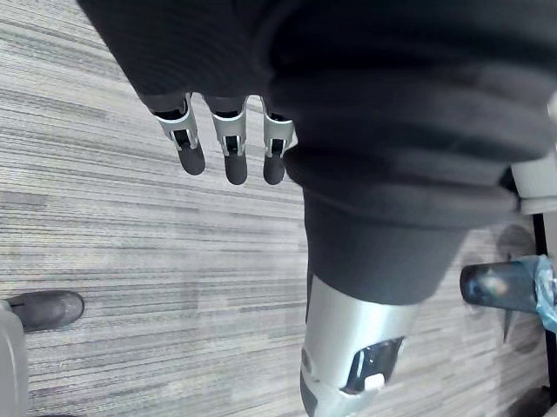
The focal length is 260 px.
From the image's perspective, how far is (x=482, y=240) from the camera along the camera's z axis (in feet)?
4.35

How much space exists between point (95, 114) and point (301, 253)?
554mm

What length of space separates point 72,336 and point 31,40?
54.6 cm

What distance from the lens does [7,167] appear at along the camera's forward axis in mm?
439

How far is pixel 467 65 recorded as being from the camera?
4.3 centimetres

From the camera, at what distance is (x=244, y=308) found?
0.62 m

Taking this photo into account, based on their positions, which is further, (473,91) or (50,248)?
(50,248)

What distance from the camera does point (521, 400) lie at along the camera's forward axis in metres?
1.36

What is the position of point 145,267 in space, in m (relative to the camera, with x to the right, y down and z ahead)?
(-0.281, 0.102, 0.529)

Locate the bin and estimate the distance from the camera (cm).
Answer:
(501, 287), 106.1 cm

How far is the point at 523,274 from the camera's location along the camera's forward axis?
3.273ft

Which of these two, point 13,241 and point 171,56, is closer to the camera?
point 171,56

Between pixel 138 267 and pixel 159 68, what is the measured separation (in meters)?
0.53

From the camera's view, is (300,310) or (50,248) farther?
(300,310)

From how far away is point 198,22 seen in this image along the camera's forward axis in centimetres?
6.1

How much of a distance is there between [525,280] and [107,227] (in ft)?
4.47

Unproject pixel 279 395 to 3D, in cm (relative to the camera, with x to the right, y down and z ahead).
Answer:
(-1.2, 44.2, 64.4)

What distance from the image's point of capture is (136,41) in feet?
0.23
